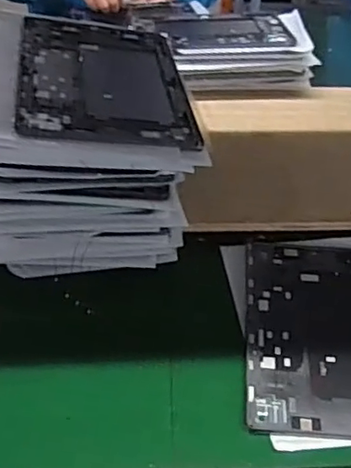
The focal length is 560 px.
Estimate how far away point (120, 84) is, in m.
0.601
